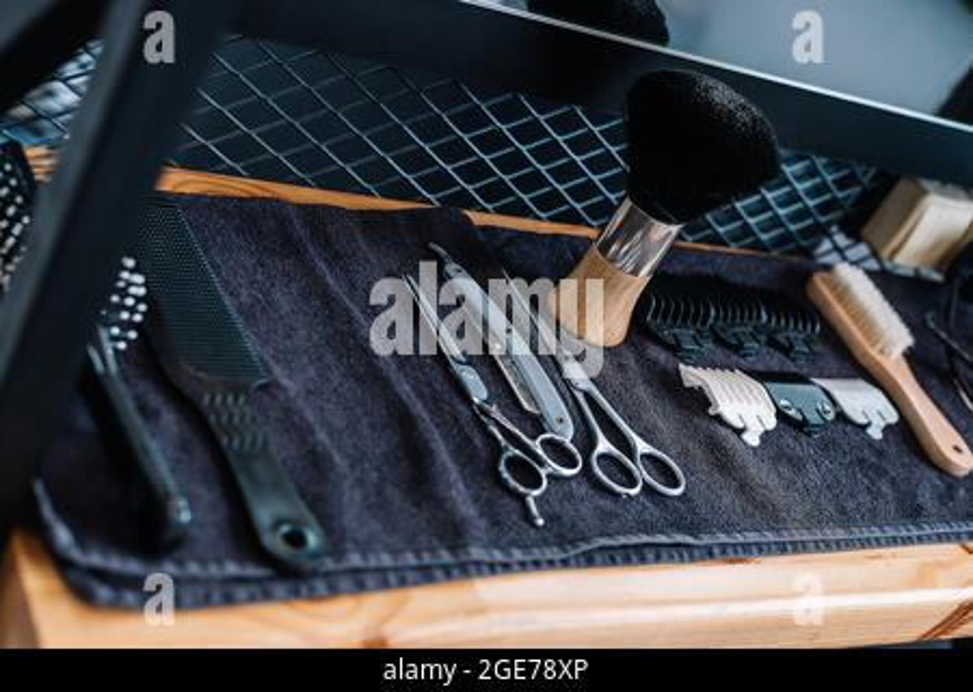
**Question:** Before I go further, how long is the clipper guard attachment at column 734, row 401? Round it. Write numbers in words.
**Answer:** Six centimetres.

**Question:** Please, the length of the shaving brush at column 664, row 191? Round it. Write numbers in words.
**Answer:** Fourteen centimetres.

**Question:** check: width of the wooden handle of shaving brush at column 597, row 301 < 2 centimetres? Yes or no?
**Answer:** No.

